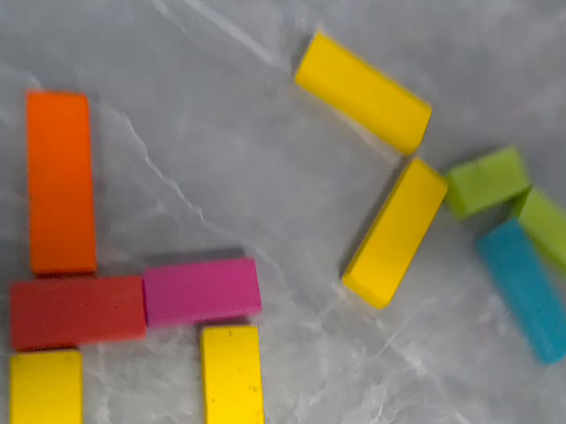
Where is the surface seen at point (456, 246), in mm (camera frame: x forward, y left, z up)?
(327, -116, -23)

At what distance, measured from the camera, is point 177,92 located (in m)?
0.304

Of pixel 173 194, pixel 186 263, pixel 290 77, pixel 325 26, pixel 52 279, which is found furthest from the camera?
pixel 325 26

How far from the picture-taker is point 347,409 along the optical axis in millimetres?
271

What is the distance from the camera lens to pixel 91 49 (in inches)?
11.71

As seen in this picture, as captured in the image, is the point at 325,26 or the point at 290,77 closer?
the point at 290,77

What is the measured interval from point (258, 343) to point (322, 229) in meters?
0.079

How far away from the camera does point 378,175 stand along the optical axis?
0.326 meters

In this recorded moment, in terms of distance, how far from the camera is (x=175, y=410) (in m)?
0.247

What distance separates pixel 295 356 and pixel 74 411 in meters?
0.115

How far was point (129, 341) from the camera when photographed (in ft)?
0.827

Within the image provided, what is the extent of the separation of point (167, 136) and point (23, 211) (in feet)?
0.275

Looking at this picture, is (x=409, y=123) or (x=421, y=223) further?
(x=409, y=123)

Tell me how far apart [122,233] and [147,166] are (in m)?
0.039

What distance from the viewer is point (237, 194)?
29.4 centimetres

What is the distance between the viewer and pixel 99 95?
0.290 meters

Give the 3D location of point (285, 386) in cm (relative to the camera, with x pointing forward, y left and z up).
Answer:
(26.6, -0.2, -9.2)

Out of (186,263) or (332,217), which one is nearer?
(186,263)

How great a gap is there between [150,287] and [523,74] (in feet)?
1.055

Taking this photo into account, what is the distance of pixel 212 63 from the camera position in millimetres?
317

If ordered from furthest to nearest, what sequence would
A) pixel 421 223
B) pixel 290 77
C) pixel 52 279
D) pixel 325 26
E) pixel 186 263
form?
pixel 325 26 → pixel 290 77 → pixel 421 223 → pixel 186 263 → pixel 52 279

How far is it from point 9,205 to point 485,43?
342 millimetres

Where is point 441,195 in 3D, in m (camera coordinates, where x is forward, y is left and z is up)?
(0.317, -0.101, 0.008)
